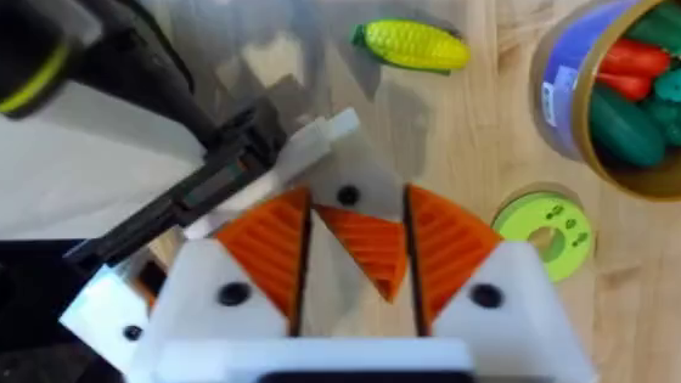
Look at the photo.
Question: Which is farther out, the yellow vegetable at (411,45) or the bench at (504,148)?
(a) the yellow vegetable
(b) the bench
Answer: (b)

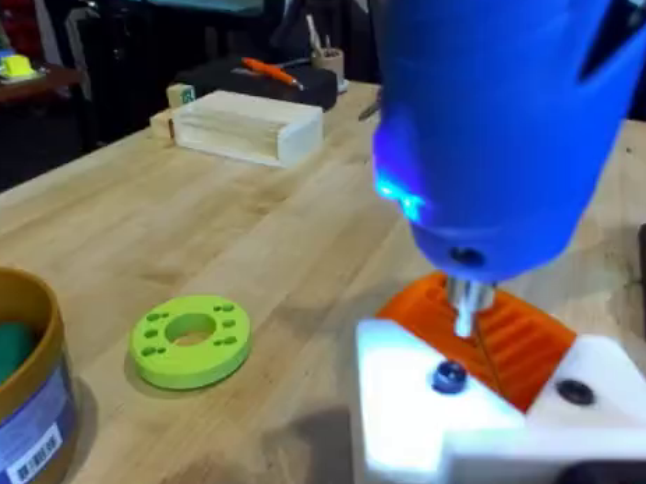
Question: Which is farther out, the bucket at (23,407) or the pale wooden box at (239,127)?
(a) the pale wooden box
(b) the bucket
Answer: (a)

